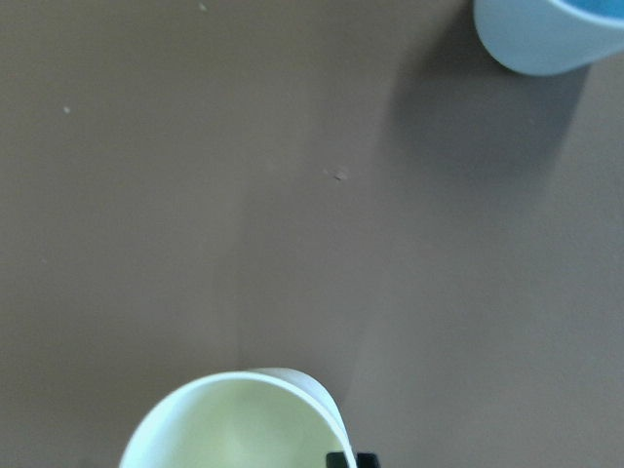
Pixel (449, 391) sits 0.214 metres from the camera.
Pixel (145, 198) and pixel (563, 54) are 0.193 metres apart.
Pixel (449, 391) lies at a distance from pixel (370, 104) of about 0.141 metres.
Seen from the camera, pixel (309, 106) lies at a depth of 0.215 metres.
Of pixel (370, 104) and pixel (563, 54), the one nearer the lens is pixel (563, 54).
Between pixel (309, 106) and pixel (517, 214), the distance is 0.108 metres.
